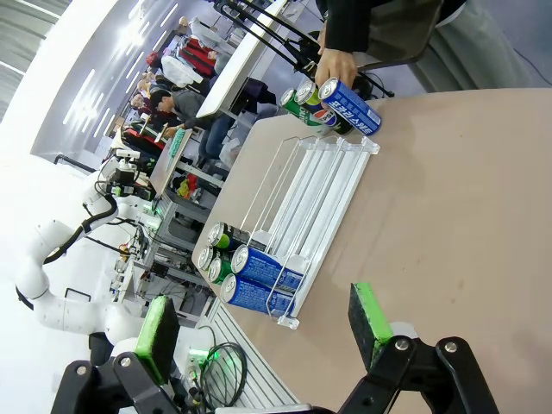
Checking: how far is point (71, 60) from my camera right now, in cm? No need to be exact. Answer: Roughly 280 centimetres.
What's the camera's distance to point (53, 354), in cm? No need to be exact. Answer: I'd estimate 203 centimetres.
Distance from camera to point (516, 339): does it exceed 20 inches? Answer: No
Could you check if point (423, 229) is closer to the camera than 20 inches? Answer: Yes
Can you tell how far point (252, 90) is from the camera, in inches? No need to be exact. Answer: Looks like 131 inches.
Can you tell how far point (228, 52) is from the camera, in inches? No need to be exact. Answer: Around 151 inches.
